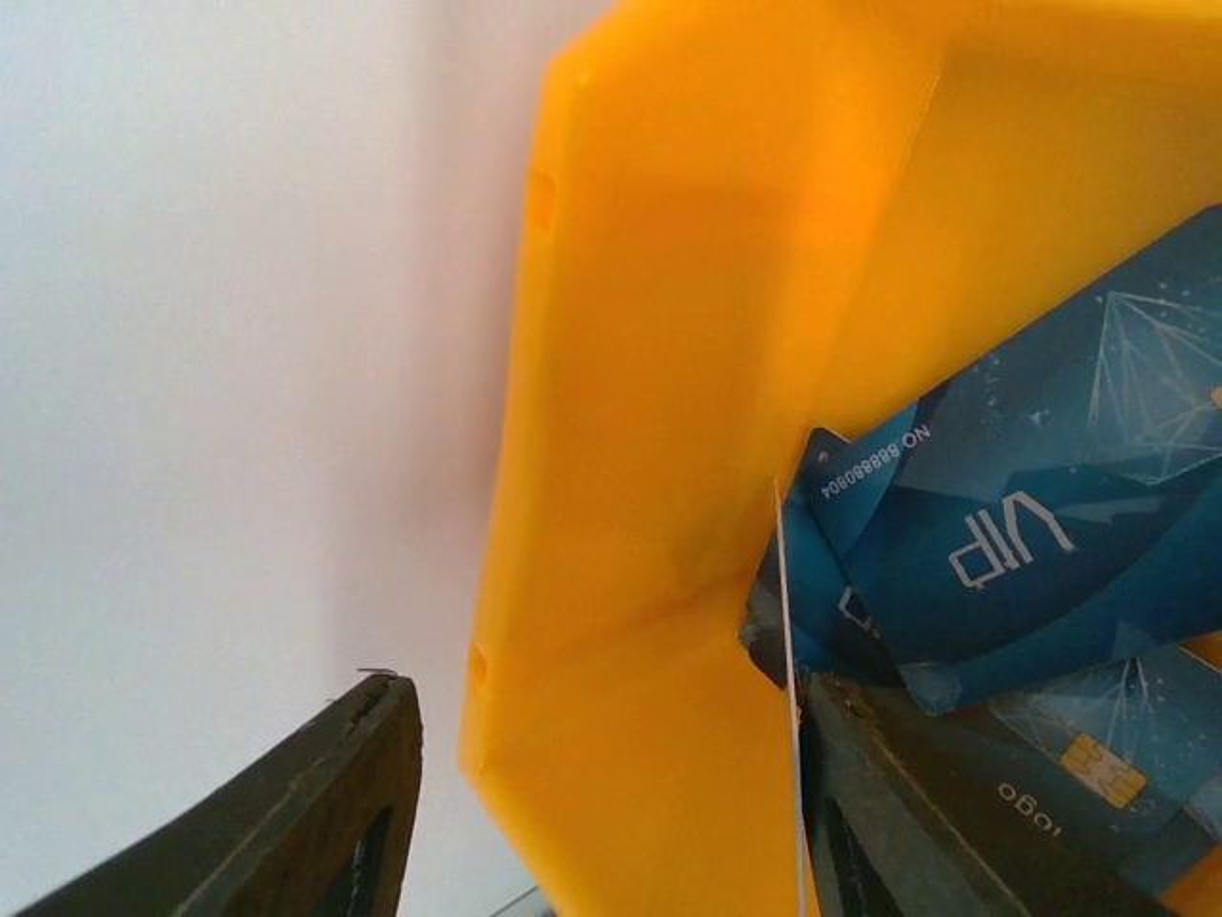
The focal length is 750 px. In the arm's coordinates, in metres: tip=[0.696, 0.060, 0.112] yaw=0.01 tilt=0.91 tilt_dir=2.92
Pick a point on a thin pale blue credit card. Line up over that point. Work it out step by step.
Thin pale blue credit card: pixel (1024, 526)
Where the gripper would land: (935, 563)
Offset right in the picture ≈ 0.014 m
Offset up in the picture ≈ 0.012 m
Picture right, in the arm's axes = (cos(yaw), sin(yaw)) = (cos(0.01), sin(0.01)) = (1.000, 0.010)
Picture up, in the arm's axes = (-sin(yaw), cos(yaw)) = (-0.010, 1.000)
Move = offset right × picture right + offset up × picture up = 0.014 × (1.000, 0.010) + 0.012 × (-0.010, 1.000) = (0.014, 0.012) m
Target = tip + move = (0.696, 0.060) + (0.014, 0.012) = (0.710, 0.072) m
Length of the move = √(0.014² + 0.012²) = 0.018 m
Lined up before moving (within 0.02 m)? 0.018 < 0.02, so yes
